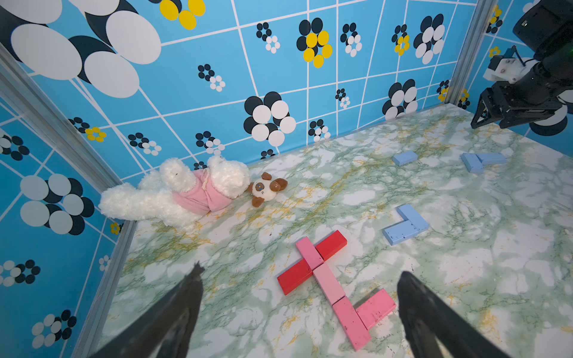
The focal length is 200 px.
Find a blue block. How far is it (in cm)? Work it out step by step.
Location: (403, 158)
Edge pixels: (394, 161), (416, 154)
Span in pixels = sqrt((416 - 394)^2 + (161 - 154)^2) = 23 px
Real span: about 6.6 cm
Distance from the camera = focal length * real span / span in pixels = 200 * 6.6 / 23 = 57.4 cm
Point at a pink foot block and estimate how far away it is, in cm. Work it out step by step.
Location: (379, 306)
Edge pixels: (361, 320), (390, 297)
Span in pixels = sqrt((390 - 361)^2 + (320 - 297)^2) = 37 px
Real span: about 5.9 cm
Distance from the camera = focal length * real span / span in pixels = 200 * 5.9 / 37 = 31.9 cm
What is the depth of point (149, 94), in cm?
48.1
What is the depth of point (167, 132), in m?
0.545
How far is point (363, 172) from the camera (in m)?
0.564
